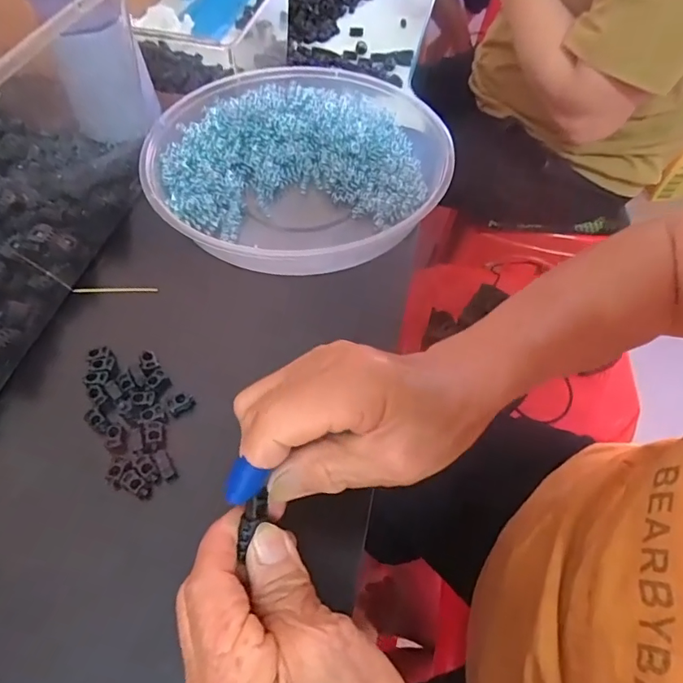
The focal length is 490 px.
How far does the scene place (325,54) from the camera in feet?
2.376

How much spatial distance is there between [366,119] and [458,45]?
144.9cm

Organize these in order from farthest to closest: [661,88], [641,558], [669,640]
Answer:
[661,88] > [641,558] > [669,640]

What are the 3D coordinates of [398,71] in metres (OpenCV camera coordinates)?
(0.083, -0.389, 0.704)

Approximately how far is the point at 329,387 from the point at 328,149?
0.947 ft

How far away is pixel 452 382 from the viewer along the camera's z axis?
8.49 inches

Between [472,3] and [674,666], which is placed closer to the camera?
[674,666]

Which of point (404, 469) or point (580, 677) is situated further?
point (580, 677)

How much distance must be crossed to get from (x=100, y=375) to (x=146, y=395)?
0.035 metres

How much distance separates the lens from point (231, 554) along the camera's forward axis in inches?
7.74

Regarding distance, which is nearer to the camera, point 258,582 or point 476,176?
point 258,582

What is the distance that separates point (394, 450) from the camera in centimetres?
19.7

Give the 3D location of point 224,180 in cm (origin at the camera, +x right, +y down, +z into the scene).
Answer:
(-9.4, -13.0, 39.3)

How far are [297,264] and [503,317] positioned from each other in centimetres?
14.5

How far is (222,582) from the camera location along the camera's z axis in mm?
184

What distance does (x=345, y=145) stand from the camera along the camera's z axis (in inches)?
16.23

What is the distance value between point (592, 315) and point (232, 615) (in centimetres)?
23.5

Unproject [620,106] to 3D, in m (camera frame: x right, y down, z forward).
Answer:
(0.307, -0.259, 0.537)

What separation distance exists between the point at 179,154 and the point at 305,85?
0.132 metres

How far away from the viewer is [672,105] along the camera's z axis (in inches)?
23.65

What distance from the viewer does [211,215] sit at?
37.7 cm

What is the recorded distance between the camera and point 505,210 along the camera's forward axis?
80.0 cm

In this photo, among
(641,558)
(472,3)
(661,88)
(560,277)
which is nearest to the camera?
(641,558)
